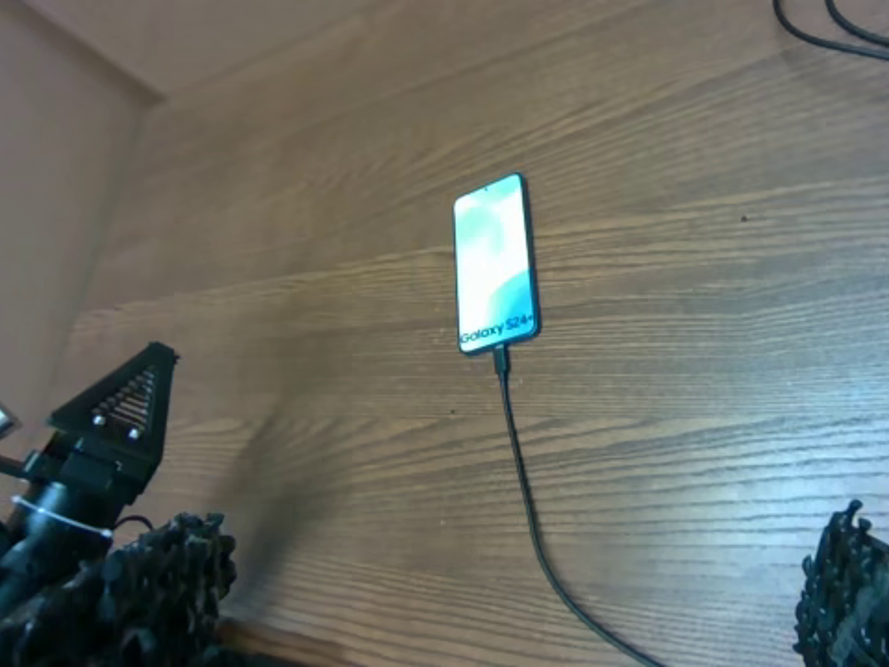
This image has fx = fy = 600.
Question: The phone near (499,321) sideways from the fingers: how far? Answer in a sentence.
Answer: The side-to-side move that centers the gripper on the phone is 2.3 centimeters left.

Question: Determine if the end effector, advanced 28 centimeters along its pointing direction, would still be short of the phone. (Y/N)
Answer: Y

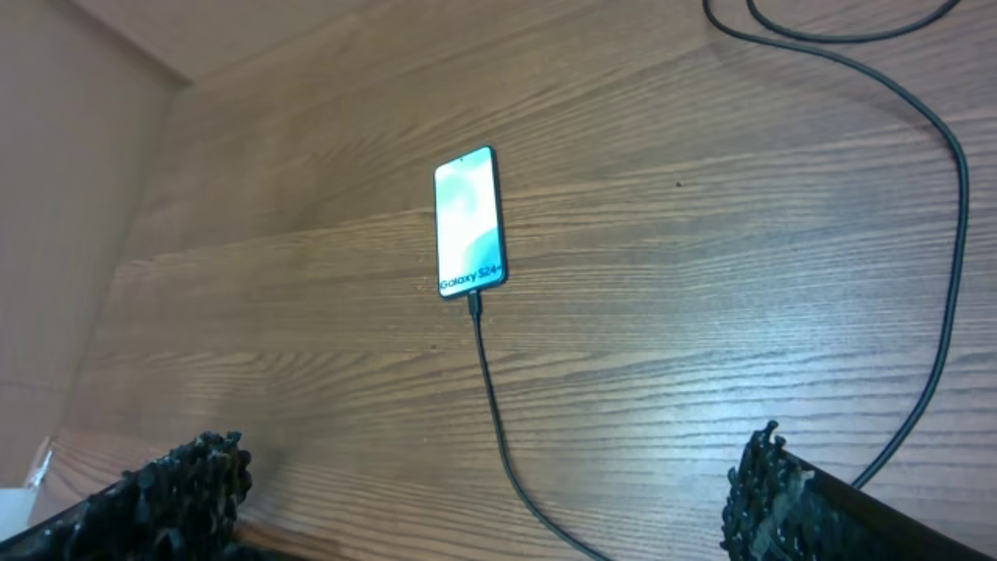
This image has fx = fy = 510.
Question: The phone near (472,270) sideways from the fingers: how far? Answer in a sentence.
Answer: The side-to-side move that centers the gripper on the phone is 2.3 centimeters left.

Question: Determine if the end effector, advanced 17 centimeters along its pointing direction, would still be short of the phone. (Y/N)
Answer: Y

